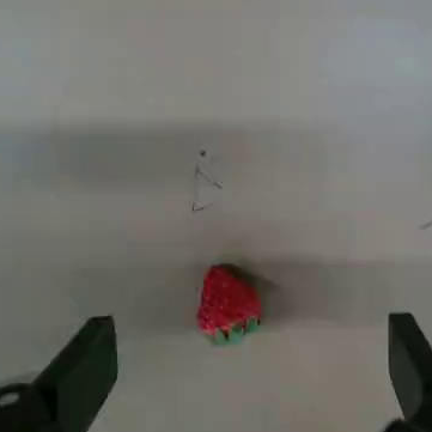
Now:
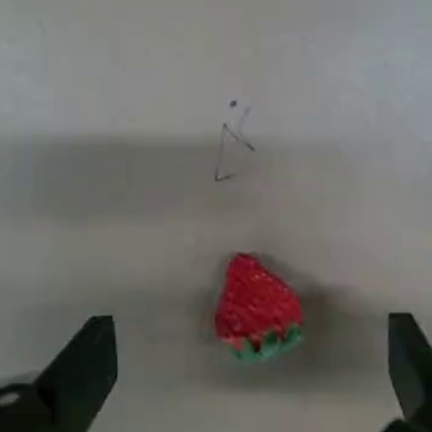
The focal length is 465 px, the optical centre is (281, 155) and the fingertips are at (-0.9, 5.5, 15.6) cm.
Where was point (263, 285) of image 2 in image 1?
[231, 290]
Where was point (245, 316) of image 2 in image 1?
[218, 313]
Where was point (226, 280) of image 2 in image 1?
[203, 287]
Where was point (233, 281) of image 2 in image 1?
[209, 287]
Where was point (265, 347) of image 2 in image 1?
[231, 335]
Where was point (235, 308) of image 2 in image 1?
[210, 307]
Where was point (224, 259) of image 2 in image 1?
[202, 269]
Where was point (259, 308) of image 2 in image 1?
[227, 306]
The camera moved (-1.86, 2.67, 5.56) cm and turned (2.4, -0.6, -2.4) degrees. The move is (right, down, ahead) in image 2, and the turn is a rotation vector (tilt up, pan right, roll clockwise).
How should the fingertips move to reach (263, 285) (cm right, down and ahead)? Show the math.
Match in image 1: (231, 290)
Lens distortion: small
With the camera's turn undone = (231, 290) rotated by (-2.4, 0.6, 2.4) degrees = (229, 309)
Disparity in x = 229 - 263 = -34 px
Pixels from centre = 229 - 281 = -52 px
Depth = (focal length · move right - pixels from centre · move ahead) / disparity = (465 · (-1.86) - (-52) · 5.56) / (-34) = (-864.9 - (-289.12)) / (-34) = -575.78 / (-34) = 16.9 cm
Right of the camera = (x - centre x) · depth / focal length = (263 - 281) · 16.9 / 465 = -0.7 cm
Down from the camera = (y - centre y) · depth / focal length = (285 - 155) · 16.9 / 465 = 4.7 cm
From the fingertips = (right, down, depth) - fingertips = (-0.7, 4.7, 16.9) - (-0.9, 5.5, 15.6) = (0.2, -0.8, 1.3) cm
If I closed now, would that point be between the fingertips? maybe
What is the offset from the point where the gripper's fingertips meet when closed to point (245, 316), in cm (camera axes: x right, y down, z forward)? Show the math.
Match in image 1: (218, 313)
Lens distortion: small
With the camera's turn undone = (218, 313) rotated by (-2.4, 0.6, 2.4) degrees = (215, 332)
Disparity in x = 215 - 245 = -30 px
Pixels from centre = 215 - 281 = -66 px
Depth = (focal length · move right - pixels from centre · move ahead) / disparity = (465 · (-1.86) - (-66) · 5.56) / (-30) = (-864.9 - (-366.96)) / (-30) = -497.94 / (-30) = 16.6 cm
Right of the camera = (x - centre x) · depth / focal length = (245 - 281) · 16.6 / 465 = -1.3 cm
Down from the camera = (y - centre y) · depth / focal length = (316 - 155) · 16.6 / 465 = 5.7 cm
From the fingertips = (right, down, depth) - fingertips = (-1.3, 5.7, 16.6) - (-0.9, 5.5, 15.6) = (-0.4, 0.2, 1.0) cm
If I closed now, would that point be between the fingertips? maybe
